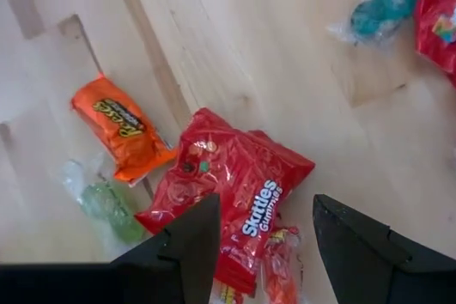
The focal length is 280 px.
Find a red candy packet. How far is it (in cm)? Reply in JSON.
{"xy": [234, 164], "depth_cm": 14.9}
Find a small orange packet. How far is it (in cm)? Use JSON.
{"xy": [115, 118], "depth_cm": 16.6}
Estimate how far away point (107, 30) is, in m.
0.187
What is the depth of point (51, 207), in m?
0.186
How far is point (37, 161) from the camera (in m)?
0.190
